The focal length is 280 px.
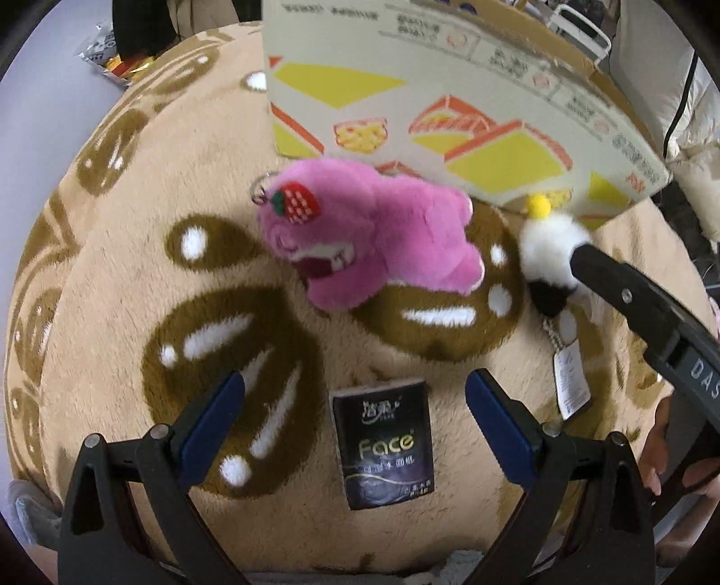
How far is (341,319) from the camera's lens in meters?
0.14

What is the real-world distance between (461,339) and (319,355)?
7.9 cm

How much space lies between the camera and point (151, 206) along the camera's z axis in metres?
0.14

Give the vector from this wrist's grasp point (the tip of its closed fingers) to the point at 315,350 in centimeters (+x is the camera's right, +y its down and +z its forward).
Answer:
(-2.0, -0.6, 0.7)

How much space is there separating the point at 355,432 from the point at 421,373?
0.162 ft

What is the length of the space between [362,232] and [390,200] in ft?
0.06

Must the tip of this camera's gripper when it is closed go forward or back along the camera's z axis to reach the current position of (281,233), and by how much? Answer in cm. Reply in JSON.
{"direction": "back", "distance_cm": 2.4}

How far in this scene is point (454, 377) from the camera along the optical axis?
14.4cm

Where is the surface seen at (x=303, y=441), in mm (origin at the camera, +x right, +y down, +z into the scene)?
(-27, 77, 128)

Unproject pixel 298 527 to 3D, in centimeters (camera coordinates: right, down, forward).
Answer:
(-3.3, 13.5, 11.5)

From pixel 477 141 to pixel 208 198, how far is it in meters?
0.15

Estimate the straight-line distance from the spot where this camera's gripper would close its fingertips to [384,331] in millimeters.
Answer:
26

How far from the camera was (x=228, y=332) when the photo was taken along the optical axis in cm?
12.9

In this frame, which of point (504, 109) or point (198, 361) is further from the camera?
point (198, 361)

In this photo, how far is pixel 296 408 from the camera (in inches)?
5.16

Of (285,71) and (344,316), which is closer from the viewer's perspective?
(285,71)

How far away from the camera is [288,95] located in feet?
0.34

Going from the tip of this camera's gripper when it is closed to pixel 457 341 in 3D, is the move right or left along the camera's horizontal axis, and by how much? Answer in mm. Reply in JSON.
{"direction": "right", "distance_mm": 58}

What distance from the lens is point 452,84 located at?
3.36 inches

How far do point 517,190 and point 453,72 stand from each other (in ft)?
0.29

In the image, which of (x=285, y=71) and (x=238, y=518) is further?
(x=238, y=518)

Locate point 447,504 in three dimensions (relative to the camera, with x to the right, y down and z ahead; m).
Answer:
(0.056, 0.129, 0.126)

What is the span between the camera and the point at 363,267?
0.12 m

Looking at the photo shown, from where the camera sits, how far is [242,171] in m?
0.15

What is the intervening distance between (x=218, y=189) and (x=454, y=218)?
131 mm
